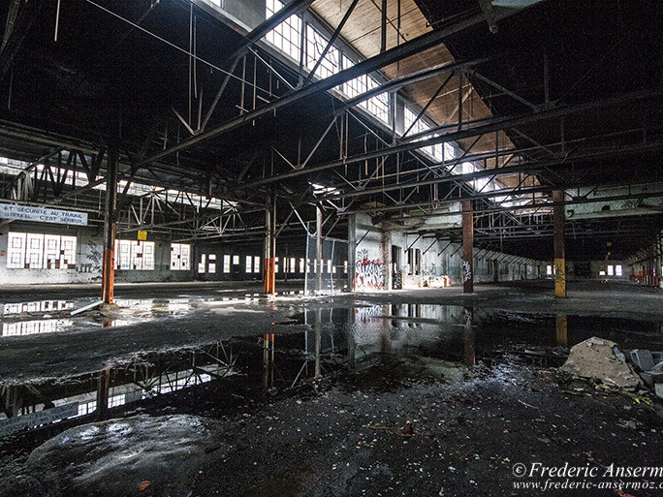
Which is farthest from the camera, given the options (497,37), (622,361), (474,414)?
(497,37)

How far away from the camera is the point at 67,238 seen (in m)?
24.9

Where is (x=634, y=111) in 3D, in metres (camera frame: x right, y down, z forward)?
(9.36, -4.24, 10.03)

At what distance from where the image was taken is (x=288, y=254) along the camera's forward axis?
37.2 meters

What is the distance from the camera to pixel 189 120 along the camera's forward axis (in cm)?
960

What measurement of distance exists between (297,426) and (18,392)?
3.48 metres

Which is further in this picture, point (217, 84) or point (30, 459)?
point (217, 84)

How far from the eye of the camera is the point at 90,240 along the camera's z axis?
26253mm

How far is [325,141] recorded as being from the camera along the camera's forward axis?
13.3 m

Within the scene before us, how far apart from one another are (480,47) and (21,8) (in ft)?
31.1

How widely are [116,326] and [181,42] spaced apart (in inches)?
291

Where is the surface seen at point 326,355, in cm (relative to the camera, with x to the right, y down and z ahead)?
(-11, 190, 547)

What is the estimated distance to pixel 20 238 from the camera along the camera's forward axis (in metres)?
22.6

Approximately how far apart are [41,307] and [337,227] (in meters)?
17.2

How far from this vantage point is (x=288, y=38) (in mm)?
9282

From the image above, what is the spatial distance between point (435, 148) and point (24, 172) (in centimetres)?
2183

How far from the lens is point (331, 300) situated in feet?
49.8

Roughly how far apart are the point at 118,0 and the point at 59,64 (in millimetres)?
2893

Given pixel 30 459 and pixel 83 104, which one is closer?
pixel 30 459

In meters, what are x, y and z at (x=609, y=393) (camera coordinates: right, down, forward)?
(3.43, 1.81, 3.99)

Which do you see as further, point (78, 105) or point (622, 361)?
point (78, 105)

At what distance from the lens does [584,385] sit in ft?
14.1

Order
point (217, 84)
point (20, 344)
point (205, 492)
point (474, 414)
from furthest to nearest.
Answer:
point (217, 84) → point (20, 344) → point (474, 414) → point (205, 492)
